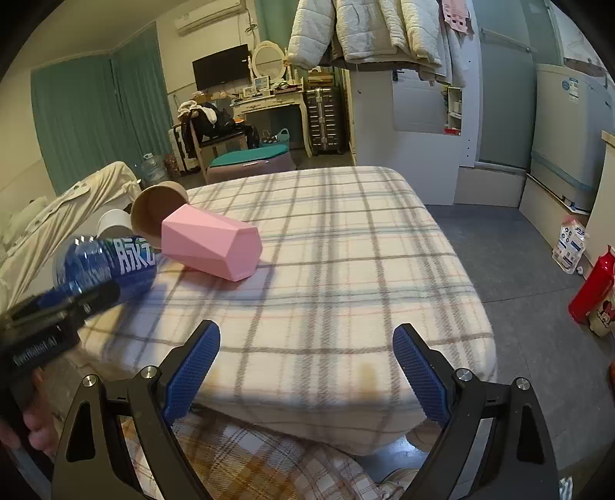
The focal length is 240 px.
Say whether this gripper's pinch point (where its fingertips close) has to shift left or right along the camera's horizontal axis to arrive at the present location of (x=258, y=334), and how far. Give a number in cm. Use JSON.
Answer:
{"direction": "left", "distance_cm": 3.7}

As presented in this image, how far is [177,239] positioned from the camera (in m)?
0.20

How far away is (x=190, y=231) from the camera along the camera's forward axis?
199 millimetres

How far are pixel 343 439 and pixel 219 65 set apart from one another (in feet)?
10.45

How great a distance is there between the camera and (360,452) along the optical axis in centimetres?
19.8

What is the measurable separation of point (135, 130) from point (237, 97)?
1919 mm

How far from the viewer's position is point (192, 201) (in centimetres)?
40.5

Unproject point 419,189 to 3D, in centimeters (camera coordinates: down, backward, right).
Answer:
(-40.2, -121.4, 65.0)

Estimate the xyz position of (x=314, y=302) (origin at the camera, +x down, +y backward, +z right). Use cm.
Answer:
(3.4, -18.6, 0.6)

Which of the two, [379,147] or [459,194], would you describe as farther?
[459,194]

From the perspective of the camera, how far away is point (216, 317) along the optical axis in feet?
0.61

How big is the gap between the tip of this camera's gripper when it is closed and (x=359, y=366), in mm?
47

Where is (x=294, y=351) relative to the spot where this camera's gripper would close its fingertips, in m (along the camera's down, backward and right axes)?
(0.027, -0.025, -0.010)

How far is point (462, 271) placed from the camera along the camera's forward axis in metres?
0.18

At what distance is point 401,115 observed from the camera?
1001 mm

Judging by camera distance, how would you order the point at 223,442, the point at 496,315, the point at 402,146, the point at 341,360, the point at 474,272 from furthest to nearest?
the point at 402,146 > the point at 474,272 > the point at 496,315 > the point at 223,442 > the point at 341,360

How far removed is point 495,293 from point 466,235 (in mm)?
400

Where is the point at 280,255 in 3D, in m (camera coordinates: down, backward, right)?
(-0.003, -0.241, -0.027)

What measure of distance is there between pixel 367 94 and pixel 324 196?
3.131ft

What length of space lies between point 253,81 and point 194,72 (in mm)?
846

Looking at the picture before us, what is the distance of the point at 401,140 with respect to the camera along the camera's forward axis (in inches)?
41.32

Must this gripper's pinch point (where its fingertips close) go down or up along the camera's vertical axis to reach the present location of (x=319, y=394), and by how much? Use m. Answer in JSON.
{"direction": "down", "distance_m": 0.046}

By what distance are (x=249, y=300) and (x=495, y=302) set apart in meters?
0.96

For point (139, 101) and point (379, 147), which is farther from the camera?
point (139, 101)

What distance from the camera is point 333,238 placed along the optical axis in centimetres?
25.1

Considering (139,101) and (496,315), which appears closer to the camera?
(496,315)

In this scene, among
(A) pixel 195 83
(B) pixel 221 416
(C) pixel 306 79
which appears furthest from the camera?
(A) pixel 195 83
